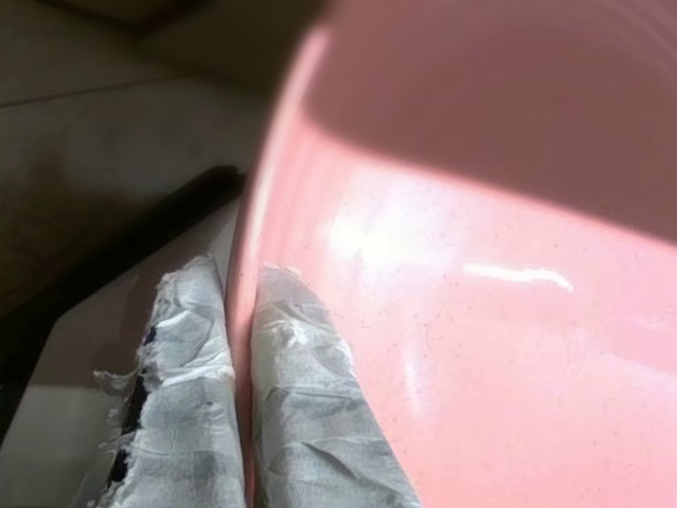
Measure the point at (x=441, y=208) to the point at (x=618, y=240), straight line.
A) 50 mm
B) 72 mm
A
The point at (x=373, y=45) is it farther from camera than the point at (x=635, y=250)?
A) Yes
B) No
B
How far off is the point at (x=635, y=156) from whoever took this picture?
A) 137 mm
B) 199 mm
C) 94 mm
B
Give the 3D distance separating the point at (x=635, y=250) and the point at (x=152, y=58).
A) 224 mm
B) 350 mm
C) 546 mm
C
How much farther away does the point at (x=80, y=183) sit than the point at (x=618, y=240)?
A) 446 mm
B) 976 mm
A
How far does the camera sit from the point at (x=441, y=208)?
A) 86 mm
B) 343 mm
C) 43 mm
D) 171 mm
D
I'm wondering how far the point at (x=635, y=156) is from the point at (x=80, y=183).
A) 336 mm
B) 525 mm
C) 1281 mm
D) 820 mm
B
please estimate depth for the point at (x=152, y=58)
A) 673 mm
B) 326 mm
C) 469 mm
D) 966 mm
A
